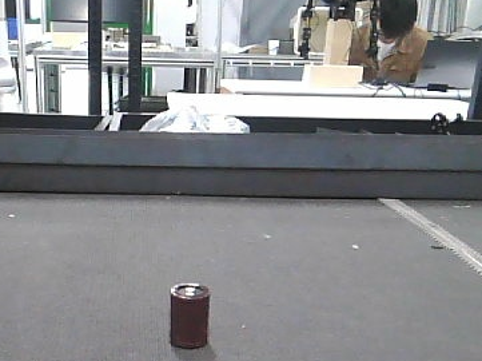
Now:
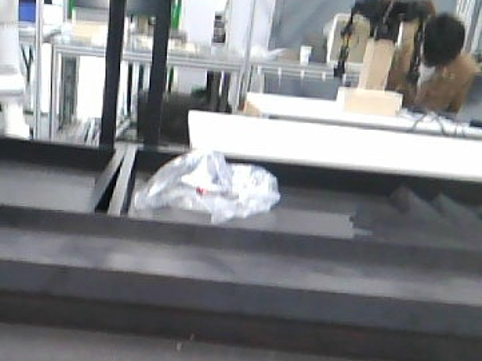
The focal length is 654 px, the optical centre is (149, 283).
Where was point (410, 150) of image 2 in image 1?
[370, 105]
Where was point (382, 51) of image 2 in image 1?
[341, 29]
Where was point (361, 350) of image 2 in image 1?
[311, 190]
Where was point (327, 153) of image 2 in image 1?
[294, 110]
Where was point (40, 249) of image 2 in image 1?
hidden
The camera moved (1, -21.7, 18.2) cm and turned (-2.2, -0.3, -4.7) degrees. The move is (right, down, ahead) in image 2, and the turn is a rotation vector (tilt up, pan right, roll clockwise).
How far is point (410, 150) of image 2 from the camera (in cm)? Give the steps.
Match in image 1: (370, 105)
Lens distortion: small
With the camera's turn undone = (370, 105) rotated by (2.2, 0.3, 4.7) degrees = (391, 97)
Disparity in y = 97 - 150 = -53 px
Pixels from centre = 97 - 283 = -186 px
Depth = (focal length · move down - pixels from centre · move ahead) / disparity = (654 · (-21.7) - (-186) · 18.2) / (-53) = (-14191.8 - (-3385.2)) / (-53) = -10806.6 / (-53) = 203.9 cm
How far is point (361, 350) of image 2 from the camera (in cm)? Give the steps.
Match in image 1: (311, 190)
Lens distortion: small
With the camera's turn undone = (311, 190) rotated by (2.2, 0.3, 4.7) degrees = (324, 178)
Disparity in y = 178 - 350 = -172 px
Pixels from centre = 178 - 283 = -105 px
Depth = (focal length · move down - pixels from centre · move ahead) / disparity = (654 · (-21.7) - (-105) · 18.2) / (-172) = (-14191.8 - (-1911)) / (-172) = -12280.8 / (-172) = 71.4 cm
